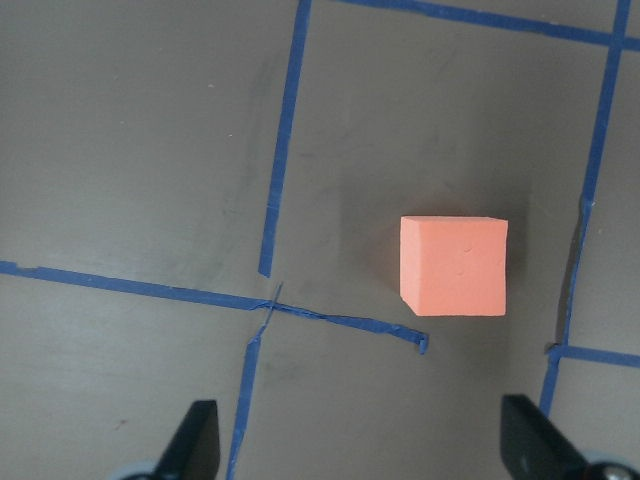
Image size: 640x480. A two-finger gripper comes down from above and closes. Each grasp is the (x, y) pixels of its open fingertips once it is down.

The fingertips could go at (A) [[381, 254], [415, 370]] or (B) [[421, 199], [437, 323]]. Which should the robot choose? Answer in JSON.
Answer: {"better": "B", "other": "slips"}

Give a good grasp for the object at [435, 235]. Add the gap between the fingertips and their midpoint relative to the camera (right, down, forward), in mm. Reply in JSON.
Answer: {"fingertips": [[439, 201], [462, 321]], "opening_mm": 88, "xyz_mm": [92, 14, 328]}

